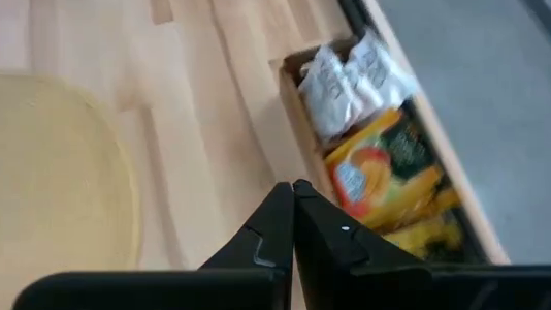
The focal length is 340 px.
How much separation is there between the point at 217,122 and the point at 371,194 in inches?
6.60

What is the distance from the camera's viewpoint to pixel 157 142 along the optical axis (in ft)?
1.084

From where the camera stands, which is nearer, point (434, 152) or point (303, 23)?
point (434, 152)

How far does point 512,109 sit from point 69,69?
4.505ft

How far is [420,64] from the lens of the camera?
4.174 ft

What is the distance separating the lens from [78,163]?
32.3 cm

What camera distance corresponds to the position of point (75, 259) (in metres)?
0.295

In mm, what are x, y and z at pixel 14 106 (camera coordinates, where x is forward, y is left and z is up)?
(345, 278, 51)

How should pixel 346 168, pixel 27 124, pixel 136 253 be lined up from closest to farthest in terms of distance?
pixel 346 168, pixel 136 253, pixel 27 124

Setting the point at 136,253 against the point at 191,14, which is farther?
the point at 191,14

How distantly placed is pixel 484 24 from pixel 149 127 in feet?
4.810

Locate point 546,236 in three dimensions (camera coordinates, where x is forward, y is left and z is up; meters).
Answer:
(1.064, -0.839, -0.251)

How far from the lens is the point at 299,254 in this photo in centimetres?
9.4

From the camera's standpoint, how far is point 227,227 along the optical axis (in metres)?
0.304

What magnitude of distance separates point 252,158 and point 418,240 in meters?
0.163

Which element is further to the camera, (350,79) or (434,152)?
(434,152)

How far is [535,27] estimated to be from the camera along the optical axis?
131.8 cm

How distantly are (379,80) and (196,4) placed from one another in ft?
0.789

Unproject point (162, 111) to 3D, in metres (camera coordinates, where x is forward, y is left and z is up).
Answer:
(0.341, 0.116, 0.045)

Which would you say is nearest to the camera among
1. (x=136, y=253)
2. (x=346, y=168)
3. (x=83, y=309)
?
(x=83, y=309)

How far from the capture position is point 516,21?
1329 millimetres

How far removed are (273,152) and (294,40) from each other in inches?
5.08

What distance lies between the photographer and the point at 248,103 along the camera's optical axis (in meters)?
0.341
